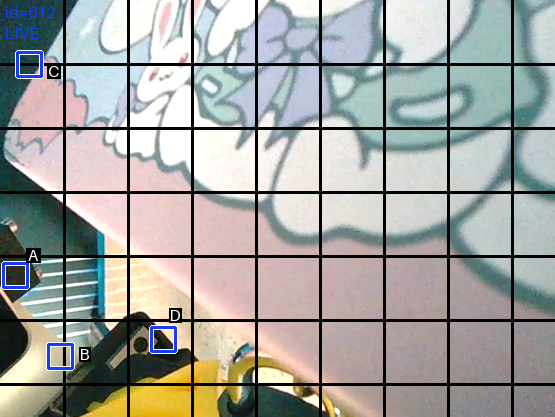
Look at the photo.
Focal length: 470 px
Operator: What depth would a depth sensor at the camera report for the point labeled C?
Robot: 0.575 m.
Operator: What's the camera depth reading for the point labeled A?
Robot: The camera is 0.139 m from the point labeled A.
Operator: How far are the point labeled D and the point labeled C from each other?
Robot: I'd say 0.527 m.
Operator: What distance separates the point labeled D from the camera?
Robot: The point labeled D sits about 0.181 m away.
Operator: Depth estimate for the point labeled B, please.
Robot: The point labeled B sits about 0.158 m away.
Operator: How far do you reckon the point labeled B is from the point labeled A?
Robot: I get 0.036 m.
